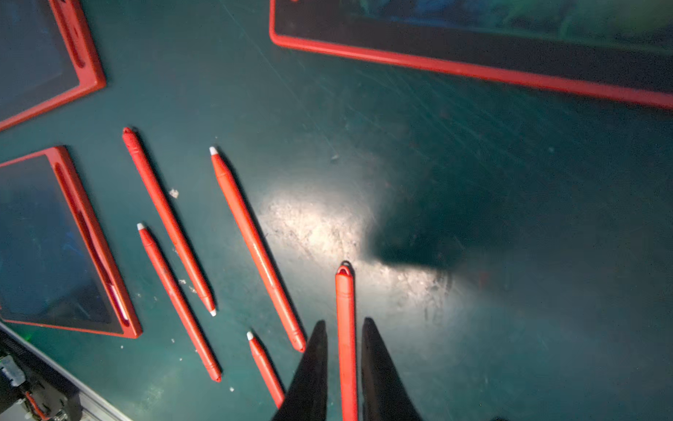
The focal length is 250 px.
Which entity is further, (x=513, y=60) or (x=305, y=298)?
(x=305, y=298)

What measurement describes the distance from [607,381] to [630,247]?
5.5 cm

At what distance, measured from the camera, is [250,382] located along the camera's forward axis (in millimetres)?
176

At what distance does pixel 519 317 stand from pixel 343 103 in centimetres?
11.0

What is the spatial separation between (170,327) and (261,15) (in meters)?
0.202

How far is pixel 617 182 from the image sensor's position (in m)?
0.079

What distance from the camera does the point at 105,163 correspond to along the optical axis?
15.6cm

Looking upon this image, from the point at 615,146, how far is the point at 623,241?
0.031m

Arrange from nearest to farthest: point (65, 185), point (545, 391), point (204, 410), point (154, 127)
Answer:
point (545, 391) → point (154, 127) → point (65, 185) → point (204, 410)

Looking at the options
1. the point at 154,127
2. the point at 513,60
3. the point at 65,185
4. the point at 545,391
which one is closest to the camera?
the point at 513,60

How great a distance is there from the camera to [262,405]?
0.180 meters

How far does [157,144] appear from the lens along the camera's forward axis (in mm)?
137

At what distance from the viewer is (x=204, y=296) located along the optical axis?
15.8 centimetres

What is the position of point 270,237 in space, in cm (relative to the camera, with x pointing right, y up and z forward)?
(-3.5, -1.3, 13.2)

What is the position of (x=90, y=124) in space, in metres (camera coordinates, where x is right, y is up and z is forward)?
(-0.151, 0.049, 0.150)

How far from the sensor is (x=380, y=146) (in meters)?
0.099

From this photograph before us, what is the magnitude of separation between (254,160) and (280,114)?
0.084 feet

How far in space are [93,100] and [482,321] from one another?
0.769 feet

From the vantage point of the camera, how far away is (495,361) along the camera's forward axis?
0.370ft

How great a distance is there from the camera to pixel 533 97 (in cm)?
7.9

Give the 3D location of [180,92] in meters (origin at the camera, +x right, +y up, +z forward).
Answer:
(-0.078, 0.056, 0.122)

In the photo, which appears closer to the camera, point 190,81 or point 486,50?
point 486,50

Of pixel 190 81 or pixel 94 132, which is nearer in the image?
pixel 190 81
